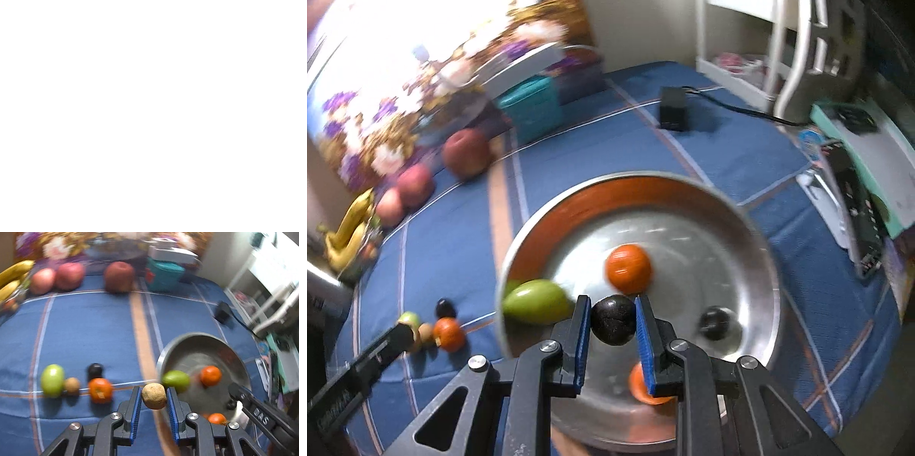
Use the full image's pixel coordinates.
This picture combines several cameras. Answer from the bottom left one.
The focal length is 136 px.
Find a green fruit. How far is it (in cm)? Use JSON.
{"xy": [52, 380], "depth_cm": 14.5}
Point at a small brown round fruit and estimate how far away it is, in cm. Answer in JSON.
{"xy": [154, 396], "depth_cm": 11.4}
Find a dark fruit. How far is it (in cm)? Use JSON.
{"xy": [95, 370], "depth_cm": 18.4}
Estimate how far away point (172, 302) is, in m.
0.335
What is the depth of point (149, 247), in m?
0.289
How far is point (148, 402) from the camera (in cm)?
11.4
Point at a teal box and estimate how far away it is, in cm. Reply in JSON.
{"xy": [163, 274], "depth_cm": 29.1}
